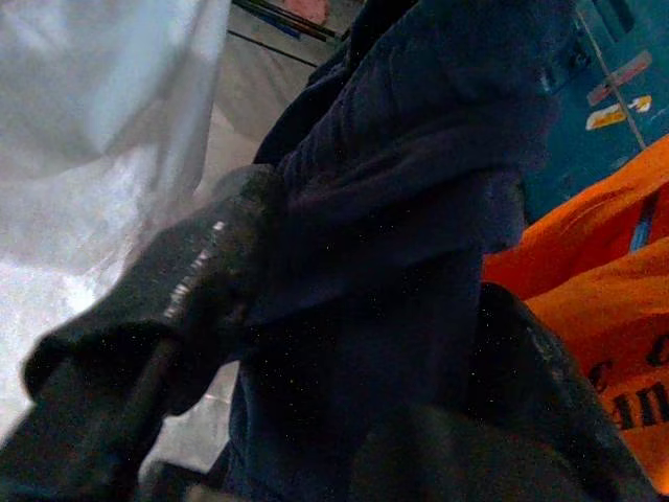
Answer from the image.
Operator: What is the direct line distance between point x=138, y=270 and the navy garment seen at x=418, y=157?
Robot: 51 mm
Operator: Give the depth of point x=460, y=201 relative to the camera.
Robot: 75 mm
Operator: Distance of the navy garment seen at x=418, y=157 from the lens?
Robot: 78 mm
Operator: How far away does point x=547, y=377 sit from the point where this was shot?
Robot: 71 mm
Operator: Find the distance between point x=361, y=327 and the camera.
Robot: 86 mm
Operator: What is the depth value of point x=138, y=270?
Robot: 59 mm
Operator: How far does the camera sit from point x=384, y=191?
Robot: 81 mm
